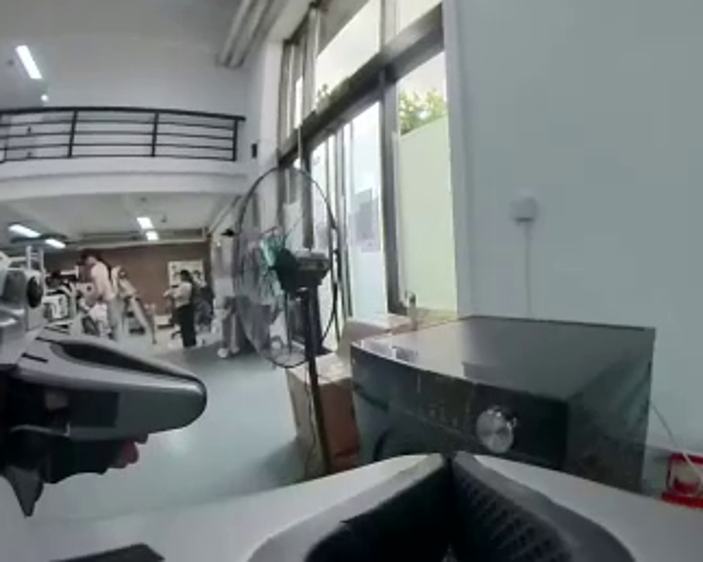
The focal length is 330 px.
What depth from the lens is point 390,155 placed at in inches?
98.62

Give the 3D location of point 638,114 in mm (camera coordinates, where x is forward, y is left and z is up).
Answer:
(728, -880, 564)

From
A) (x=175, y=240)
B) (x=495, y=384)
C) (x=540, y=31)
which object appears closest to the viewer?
(x=495, y=384)

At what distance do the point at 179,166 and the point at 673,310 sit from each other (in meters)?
6.064

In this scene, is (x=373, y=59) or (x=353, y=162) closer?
(x=373, y=59)

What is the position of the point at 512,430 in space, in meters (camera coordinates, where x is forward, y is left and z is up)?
(0.397, -0.214, -0.212)

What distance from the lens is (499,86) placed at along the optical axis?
1.223 m

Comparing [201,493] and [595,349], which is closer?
[595,349]

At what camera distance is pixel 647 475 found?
560mm

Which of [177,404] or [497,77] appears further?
[497,77]

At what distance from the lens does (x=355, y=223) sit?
9.968ft

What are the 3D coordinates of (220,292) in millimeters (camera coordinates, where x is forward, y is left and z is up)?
(5166, 1999, -176)

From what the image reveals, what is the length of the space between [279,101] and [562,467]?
5.618 m

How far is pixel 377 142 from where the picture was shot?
2.698 meters

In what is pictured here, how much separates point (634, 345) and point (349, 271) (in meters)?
2.794

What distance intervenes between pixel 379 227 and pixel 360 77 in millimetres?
1379

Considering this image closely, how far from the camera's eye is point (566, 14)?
89.2 cm

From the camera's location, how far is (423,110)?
7.241 feet

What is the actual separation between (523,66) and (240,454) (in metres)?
2.592

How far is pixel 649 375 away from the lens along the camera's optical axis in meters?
0.538

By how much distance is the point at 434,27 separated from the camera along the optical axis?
1.902m

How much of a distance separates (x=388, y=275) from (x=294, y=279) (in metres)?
1.323

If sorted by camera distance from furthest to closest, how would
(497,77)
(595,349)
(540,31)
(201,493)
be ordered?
(201,493) → (497,77) → (540,31) → (595,349)
